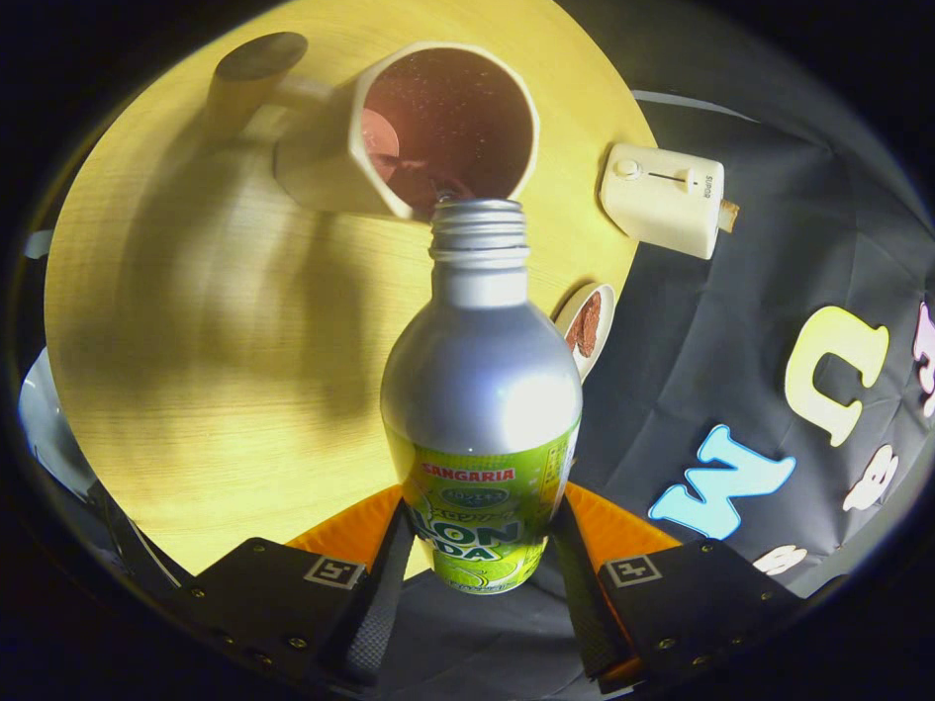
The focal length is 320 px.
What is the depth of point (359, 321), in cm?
22.0
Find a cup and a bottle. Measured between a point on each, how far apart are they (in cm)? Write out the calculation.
Cup: at (426, 132), depth ~ 14.6 cm
Bottle: at (481, 404), depth ~ 7.8 cm
Gap in the image plane ~ 17.0 cm
Depth gap = 14.6 - 7.8 = 6.8 cm
Distance = sqrt(gap in the image plane**2 + depth gap**2) = sqrt(17.0**2 + 6.8**2) = 18.3 cm
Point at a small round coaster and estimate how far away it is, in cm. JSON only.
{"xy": [587, 327], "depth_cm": 48.1}
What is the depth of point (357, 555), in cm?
8.0
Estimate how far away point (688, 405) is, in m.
0.612
